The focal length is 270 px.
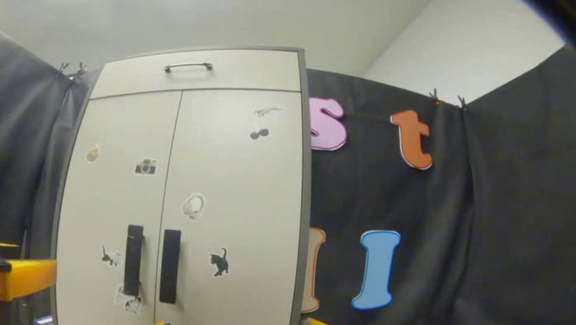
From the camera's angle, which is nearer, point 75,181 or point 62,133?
point 75,181

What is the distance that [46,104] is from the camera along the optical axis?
76.9 cm

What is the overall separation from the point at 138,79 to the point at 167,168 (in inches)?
11.73

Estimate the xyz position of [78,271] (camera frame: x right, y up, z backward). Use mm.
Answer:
(-418, -232, -364)

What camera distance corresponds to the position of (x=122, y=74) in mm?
560

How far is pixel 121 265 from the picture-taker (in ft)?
1.269

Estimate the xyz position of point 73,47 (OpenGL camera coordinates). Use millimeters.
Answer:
(-1838, 1402, -1653)

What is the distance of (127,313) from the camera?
350 millimetres

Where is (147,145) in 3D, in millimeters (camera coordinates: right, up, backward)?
(-281, 51, -486)

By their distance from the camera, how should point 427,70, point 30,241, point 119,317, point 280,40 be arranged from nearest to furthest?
point 119,317, point 30,241, point 427,70, point 280,40

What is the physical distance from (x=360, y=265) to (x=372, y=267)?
0.050 m

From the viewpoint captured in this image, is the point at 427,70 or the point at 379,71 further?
the point at 379,71

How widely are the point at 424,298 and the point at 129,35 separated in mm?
2784

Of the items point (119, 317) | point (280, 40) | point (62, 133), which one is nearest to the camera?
point (119, 317)

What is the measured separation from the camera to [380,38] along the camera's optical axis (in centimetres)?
205.5

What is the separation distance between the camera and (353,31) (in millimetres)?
2025

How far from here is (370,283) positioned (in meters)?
0.792

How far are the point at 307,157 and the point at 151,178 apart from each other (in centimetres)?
30.4

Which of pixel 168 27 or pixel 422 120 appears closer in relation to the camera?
pixel 422 120

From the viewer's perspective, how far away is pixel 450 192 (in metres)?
0.924

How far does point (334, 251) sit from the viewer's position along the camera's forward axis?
2.642 ft

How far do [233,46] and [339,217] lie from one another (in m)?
0.655

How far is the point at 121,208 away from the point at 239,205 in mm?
234
